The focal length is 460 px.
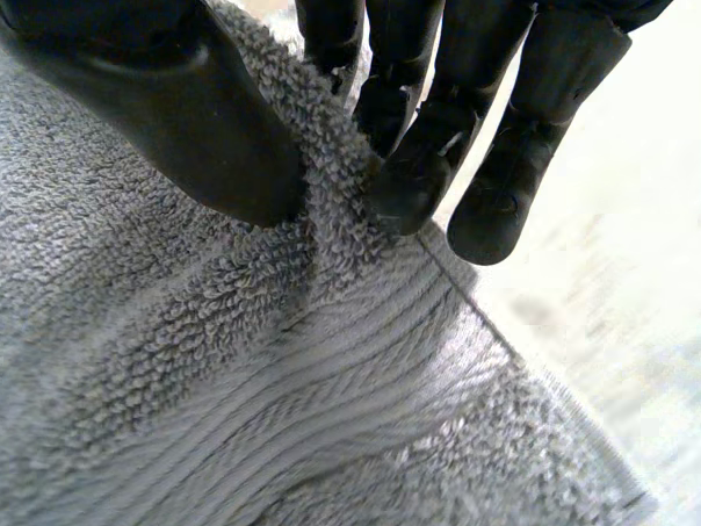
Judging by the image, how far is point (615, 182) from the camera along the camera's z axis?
593mm

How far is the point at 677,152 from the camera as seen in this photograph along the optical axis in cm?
59.6

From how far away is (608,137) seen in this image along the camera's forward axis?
2.012ft

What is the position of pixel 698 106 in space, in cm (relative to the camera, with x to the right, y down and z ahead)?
(45.9, -20.7, 61.1)

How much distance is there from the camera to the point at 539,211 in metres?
0.591

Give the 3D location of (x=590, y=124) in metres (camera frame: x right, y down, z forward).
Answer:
(0.323, -0.186, 0.622)

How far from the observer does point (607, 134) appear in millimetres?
615

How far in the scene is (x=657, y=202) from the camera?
1.901 ft

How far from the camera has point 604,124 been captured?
2.033 feet

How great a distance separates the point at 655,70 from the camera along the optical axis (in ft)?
2.081

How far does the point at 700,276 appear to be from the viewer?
546 millimetres

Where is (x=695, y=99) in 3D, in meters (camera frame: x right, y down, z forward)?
(0.458, -0.217, 0.614)
